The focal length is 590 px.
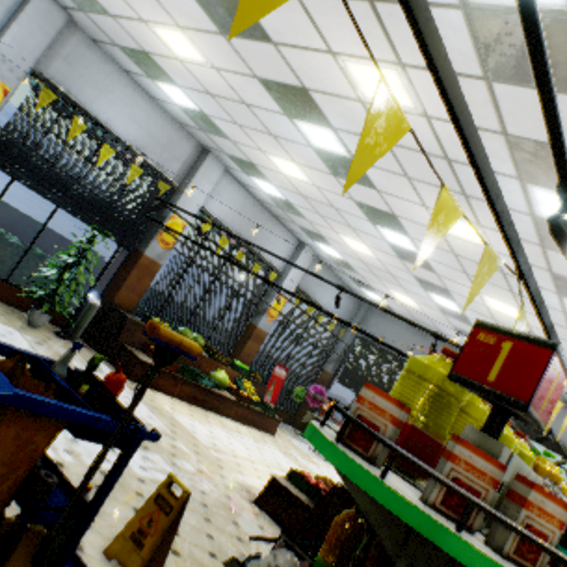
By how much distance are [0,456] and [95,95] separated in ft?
30.7

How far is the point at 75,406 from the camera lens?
10.6 ft

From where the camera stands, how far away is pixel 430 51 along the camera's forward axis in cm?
144

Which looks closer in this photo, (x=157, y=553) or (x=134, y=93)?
(x=157, y=553)

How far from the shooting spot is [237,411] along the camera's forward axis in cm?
1497

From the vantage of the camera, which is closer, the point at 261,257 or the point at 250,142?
the point at 250,142

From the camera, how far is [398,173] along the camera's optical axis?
27.4 ft

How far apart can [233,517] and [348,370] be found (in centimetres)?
1362

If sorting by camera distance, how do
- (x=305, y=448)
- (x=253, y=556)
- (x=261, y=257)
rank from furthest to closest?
1. (x=305, y=448)
2. (x=261, y=257)
3. (x=253, y=556)

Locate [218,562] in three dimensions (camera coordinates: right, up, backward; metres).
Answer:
(-0.66, -2.68, -6.25)

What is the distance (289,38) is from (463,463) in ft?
18.4

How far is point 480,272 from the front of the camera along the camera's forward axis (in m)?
2.31

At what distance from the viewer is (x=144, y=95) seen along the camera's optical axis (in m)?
11.7

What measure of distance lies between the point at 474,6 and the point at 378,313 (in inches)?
693

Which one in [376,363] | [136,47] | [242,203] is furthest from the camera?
[376,363]

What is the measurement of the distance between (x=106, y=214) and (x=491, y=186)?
1105 cm

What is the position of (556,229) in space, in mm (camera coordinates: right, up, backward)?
(1213, 258, -2685)

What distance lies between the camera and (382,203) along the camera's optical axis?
10.1 meters

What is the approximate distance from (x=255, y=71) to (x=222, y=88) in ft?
4.83

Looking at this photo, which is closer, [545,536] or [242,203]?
[545,536]

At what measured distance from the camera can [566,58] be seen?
171 inches

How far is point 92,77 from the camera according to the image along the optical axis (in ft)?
35.2

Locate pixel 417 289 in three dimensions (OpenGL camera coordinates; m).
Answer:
(3.24, -0.03, -14.79)
